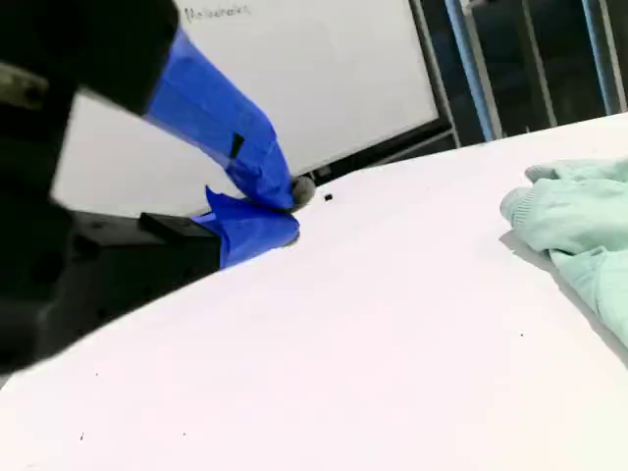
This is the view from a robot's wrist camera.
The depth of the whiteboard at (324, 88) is eighty-eight centimetres.
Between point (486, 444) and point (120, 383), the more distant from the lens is point (120, 383).
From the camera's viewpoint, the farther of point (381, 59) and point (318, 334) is point (381, 59).
